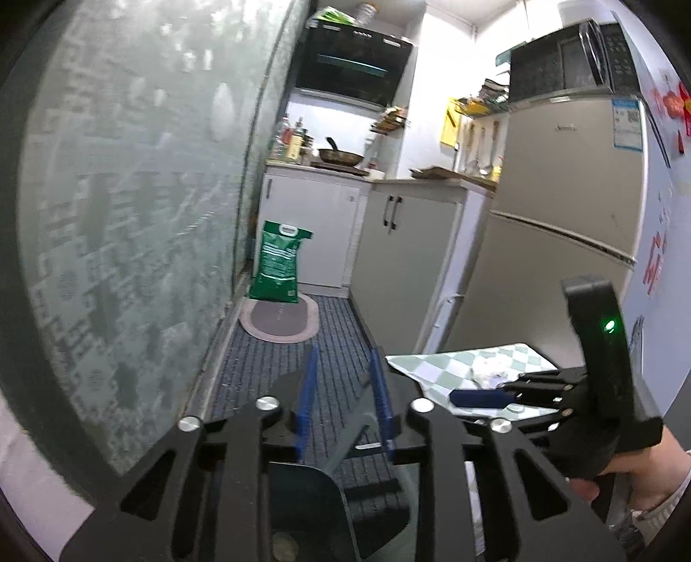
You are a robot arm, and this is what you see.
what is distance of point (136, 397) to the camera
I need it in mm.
Roughly 279mm
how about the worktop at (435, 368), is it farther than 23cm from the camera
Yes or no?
Yes
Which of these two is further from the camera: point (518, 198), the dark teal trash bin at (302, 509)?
Point (518, 198)
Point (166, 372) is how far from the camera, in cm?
Roughly 40.5cm
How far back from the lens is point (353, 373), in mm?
Roughly 976mm
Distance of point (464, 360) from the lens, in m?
Roughly 0.333m
